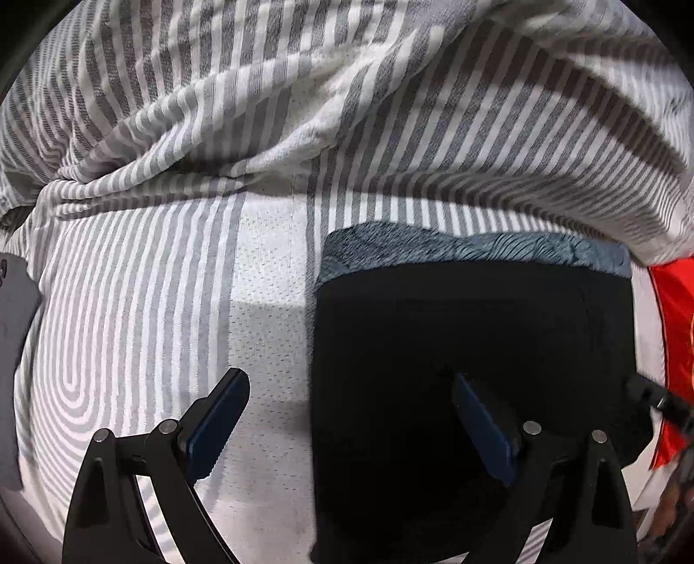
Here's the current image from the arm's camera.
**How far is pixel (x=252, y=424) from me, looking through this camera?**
15.3 centimetres

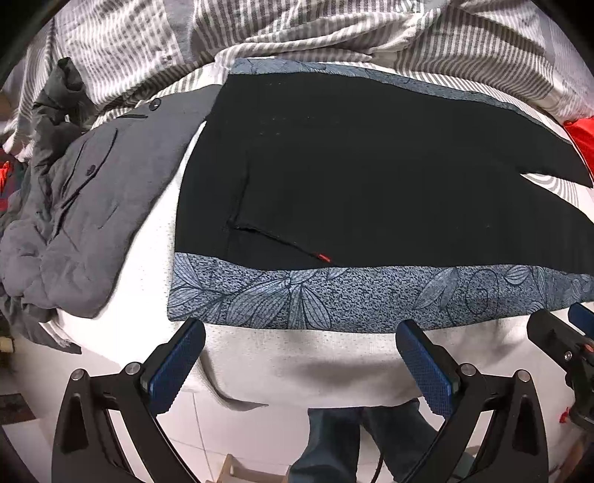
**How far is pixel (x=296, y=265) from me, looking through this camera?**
19.2 centimetres

